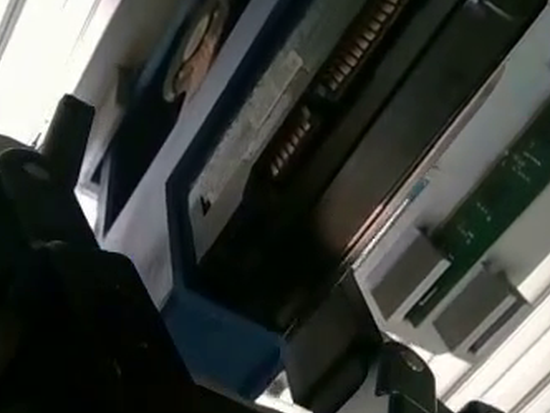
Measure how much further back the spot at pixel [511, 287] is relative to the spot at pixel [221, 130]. 0.159 metres
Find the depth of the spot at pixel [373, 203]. 0.096 metres
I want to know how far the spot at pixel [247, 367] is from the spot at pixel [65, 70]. 0.163 metres
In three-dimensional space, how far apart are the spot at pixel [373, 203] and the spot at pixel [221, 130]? 0.037 metres
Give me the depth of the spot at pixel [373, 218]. 0.097 metres
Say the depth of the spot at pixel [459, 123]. 0.094 metres
